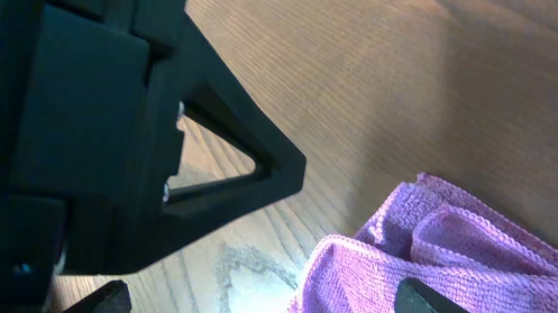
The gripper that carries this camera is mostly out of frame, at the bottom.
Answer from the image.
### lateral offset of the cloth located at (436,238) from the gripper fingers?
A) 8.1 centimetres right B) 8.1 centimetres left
A

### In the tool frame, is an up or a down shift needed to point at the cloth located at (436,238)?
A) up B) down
B

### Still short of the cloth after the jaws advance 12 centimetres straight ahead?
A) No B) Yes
A

